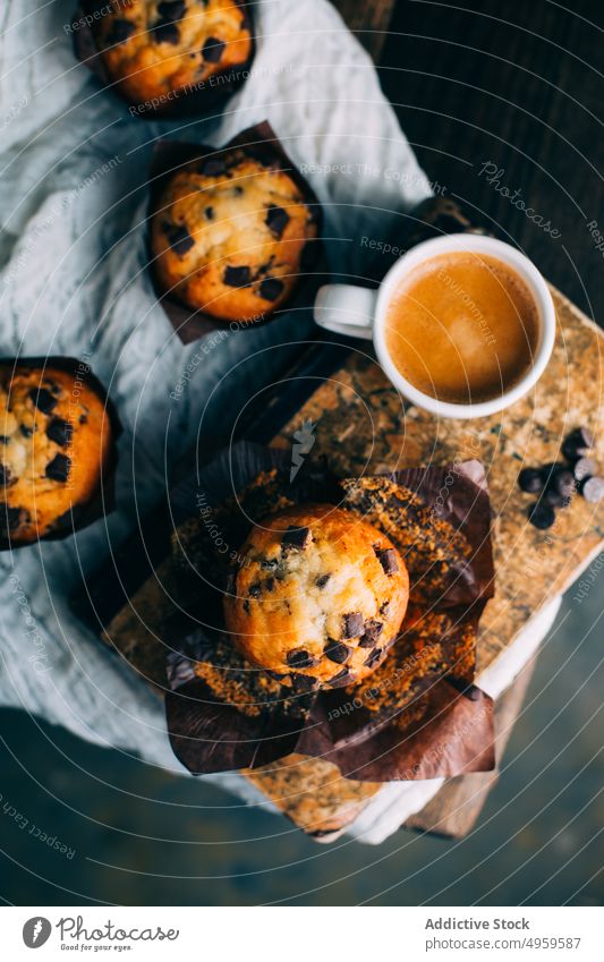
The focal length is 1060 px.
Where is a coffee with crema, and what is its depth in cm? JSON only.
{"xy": [462, 328], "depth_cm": 39.8}
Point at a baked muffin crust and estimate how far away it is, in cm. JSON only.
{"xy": [230, 236], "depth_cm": 41.1}
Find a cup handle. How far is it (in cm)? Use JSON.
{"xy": [346, 309], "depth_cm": 38.2}
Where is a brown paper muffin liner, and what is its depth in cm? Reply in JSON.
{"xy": [416, 666], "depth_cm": 40.9}
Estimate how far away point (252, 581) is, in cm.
38.4
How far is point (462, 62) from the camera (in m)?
0.48
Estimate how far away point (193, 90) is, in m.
0.43
